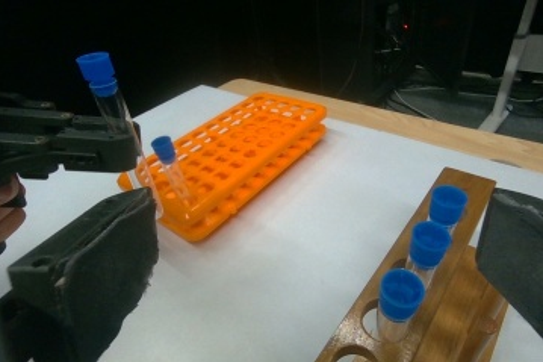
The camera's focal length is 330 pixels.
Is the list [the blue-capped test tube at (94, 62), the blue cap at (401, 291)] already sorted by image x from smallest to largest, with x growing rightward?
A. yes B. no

A. yes

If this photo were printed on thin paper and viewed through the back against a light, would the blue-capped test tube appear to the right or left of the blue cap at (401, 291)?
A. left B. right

B. right

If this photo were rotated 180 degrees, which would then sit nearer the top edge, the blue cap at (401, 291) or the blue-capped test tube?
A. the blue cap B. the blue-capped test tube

A. the blue cap

